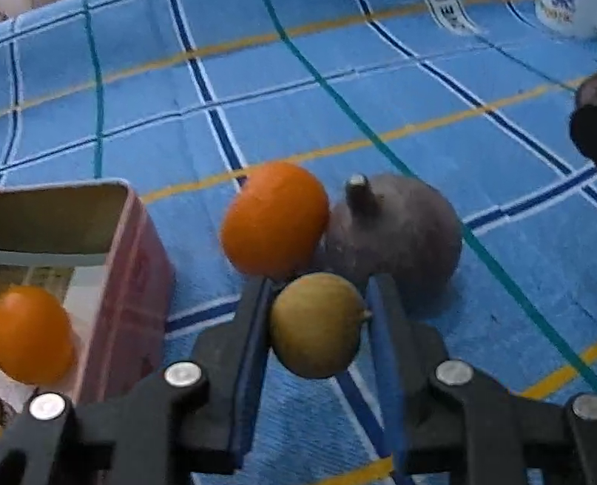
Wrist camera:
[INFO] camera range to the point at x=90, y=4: 32.7 cm.
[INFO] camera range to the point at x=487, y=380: 7.7 cm.
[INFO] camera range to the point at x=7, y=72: 31.2 cm.
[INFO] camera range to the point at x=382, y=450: 13.3 cm.
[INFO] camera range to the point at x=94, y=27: 32.3 cm.
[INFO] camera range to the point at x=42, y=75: 31.7 cm.
